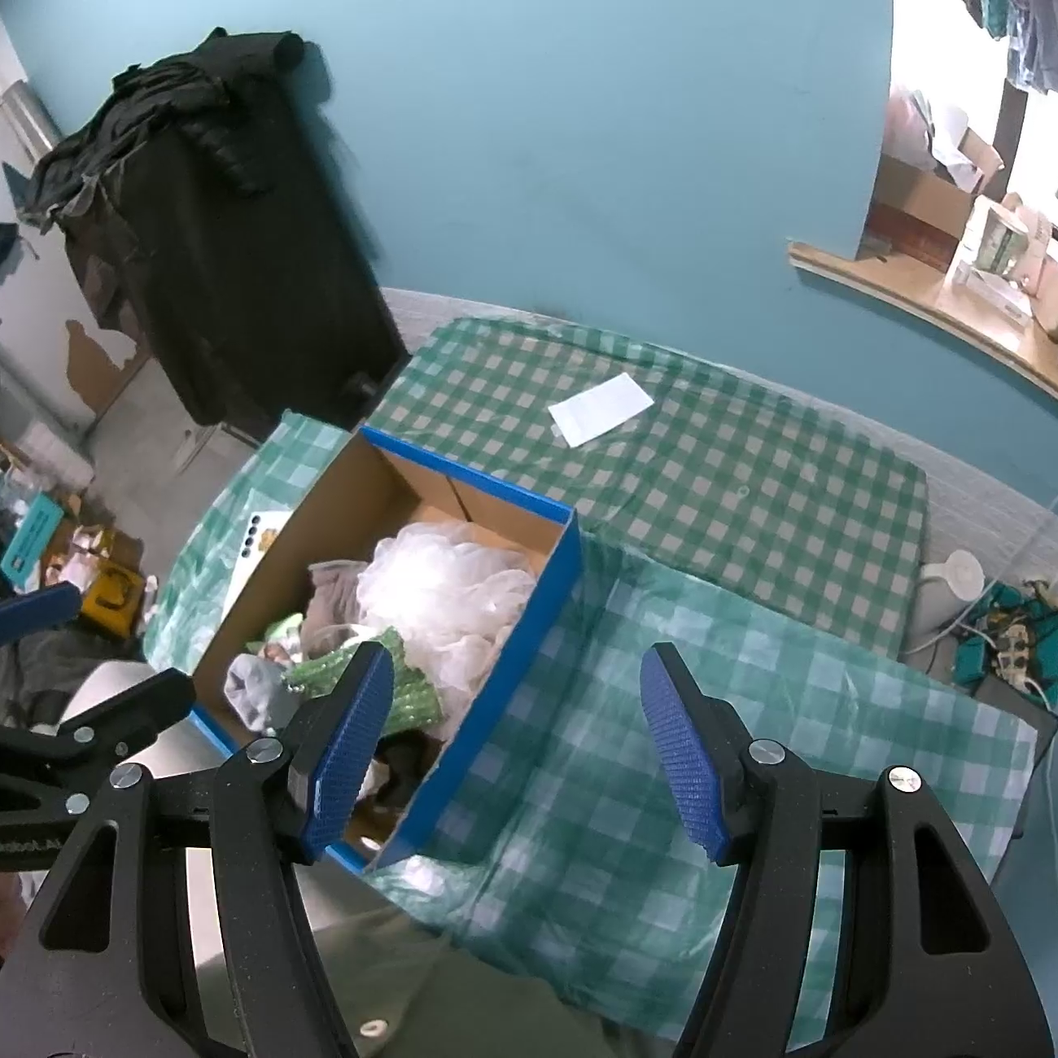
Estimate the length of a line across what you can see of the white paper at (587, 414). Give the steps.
Actual size ≈ 19.7 cm
Edges: (556, 429), (643, 389)
Size in the image = √((643 - 556)² + (429 - 389)²) = 96 px
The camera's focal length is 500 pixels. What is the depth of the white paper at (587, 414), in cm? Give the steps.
Depth = focal length · actual size / size in the image = 500 · 19.7 / 96 = 102.6 cm
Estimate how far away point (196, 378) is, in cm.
102.9
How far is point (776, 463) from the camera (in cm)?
85.9
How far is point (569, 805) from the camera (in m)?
0.371
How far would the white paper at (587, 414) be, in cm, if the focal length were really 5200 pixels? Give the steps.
Depth = focal length · actual size / size in the image = 5200 · 19.7 / 96 = 1067.1 cm
